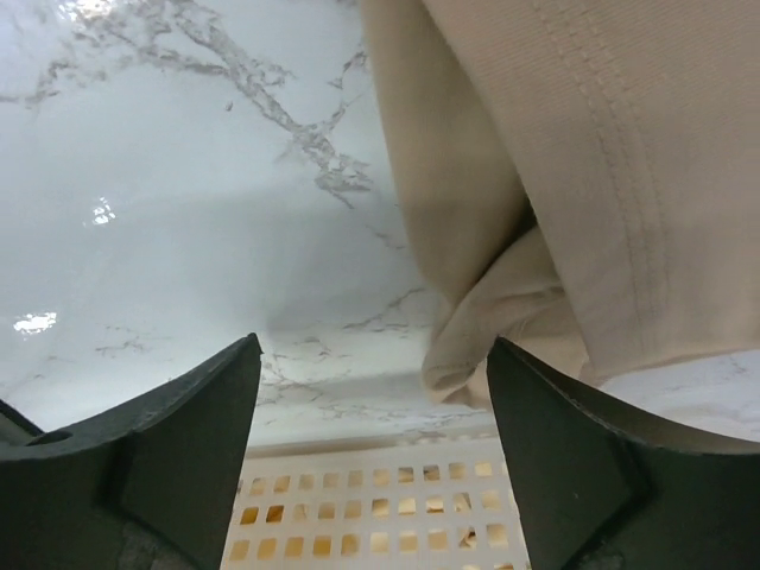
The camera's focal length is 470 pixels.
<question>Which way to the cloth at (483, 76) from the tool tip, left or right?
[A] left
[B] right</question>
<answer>B</answer>
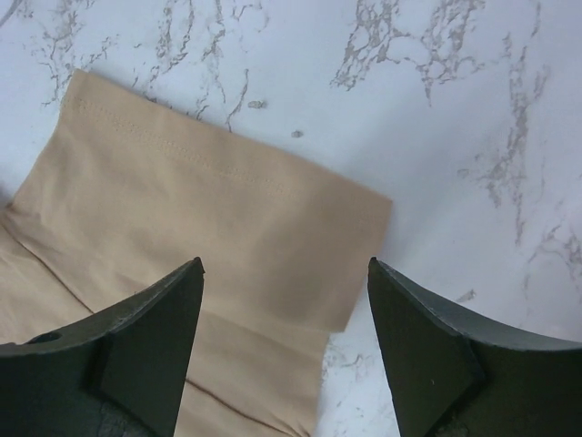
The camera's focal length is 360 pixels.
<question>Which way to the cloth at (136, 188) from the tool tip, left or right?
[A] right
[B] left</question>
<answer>B</answer>
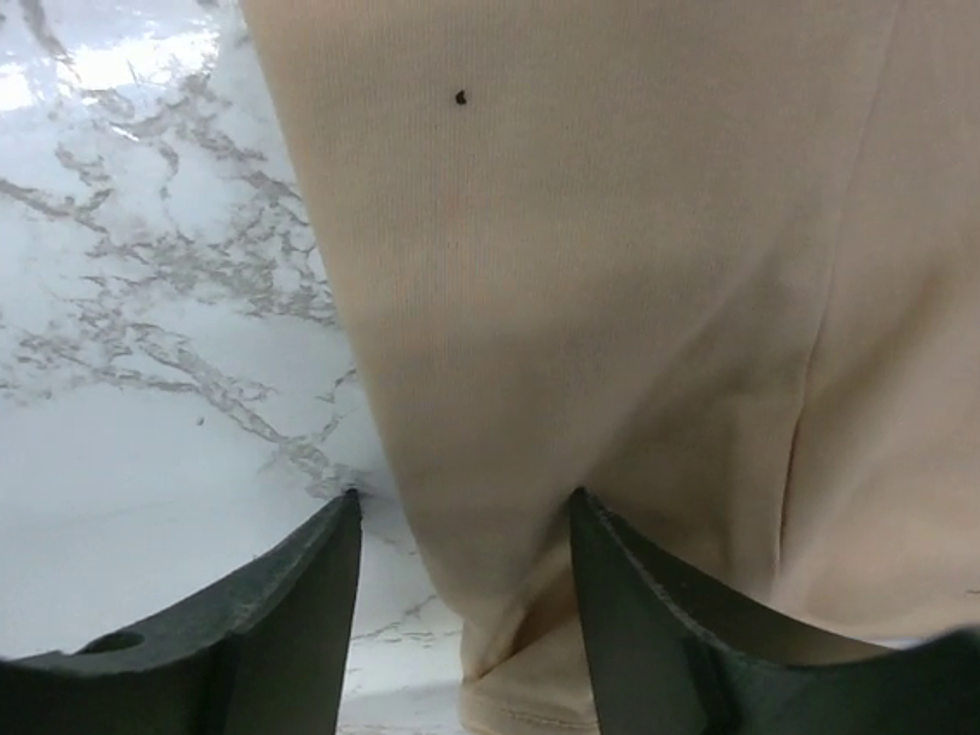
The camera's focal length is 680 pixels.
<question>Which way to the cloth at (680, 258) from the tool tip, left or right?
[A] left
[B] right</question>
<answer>B</answer>
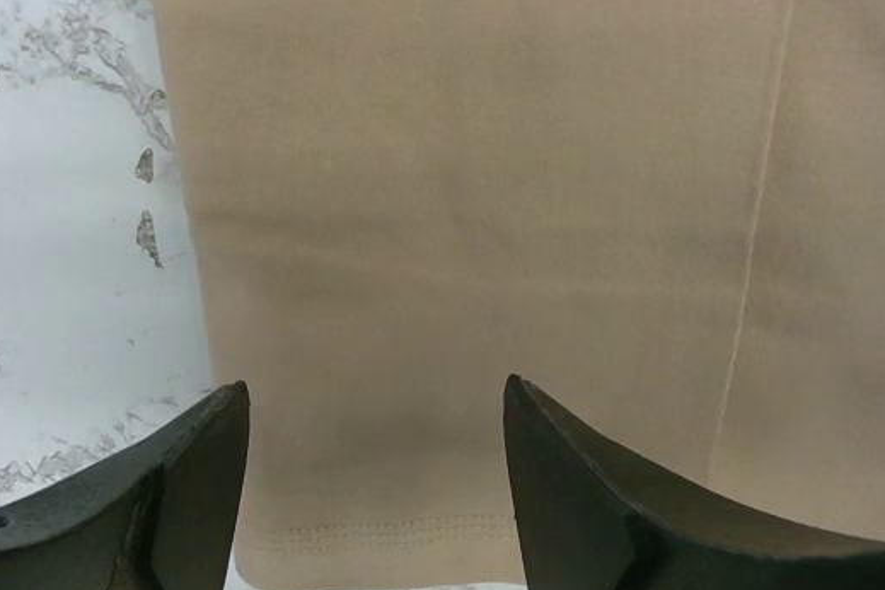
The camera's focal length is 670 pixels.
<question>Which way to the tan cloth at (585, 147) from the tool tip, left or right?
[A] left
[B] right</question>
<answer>B</answer>
